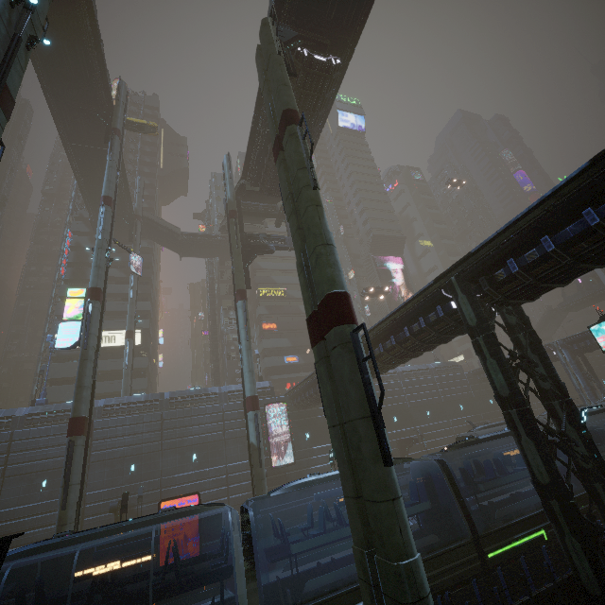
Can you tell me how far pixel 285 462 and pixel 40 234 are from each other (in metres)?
82.3

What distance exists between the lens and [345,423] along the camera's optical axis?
8.27 metres

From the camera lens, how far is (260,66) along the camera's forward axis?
54.9 feet

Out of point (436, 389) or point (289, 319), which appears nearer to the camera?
point (436, 389)

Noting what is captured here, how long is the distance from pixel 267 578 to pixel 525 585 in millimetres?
13378

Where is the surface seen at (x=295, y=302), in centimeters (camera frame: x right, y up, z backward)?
(-127, 8, -5431)

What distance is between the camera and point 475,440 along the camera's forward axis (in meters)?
14.4

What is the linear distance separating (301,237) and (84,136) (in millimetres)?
36529

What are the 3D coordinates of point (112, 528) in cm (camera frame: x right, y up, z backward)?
(-563, -673, -899)

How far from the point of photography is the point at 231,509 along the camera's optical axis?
1153 inches

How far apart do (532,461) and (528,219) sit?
877 cm

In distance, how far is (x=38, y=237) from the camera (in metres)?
73.8

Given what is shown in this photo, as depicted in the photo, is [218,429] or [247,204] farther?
[247,204]

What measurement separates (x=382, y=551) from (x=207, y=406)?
28.9 meters

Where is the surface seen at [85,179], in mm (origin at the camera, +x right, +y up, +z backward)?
(-27522, 15650, -38375)

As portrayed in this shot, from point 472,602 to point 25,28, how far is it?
26.5 meters

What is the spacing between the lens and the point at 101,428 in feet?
94.5

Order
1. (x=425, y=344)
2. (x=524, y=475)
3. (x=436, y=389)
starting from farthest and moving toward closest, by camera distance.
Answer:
(x=436, y=389) > (x=425, y=344) > (x=524, y=475)

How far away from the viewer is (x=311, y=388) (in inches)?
1168

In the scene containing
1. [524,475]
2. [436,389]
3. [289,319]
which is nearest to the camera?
[524,475]

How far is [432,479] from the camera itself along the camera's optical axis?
12.8 metres

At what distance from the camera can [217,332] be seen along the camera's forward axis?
178 feet

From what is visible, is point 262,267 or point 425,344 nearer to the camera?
point 425,344
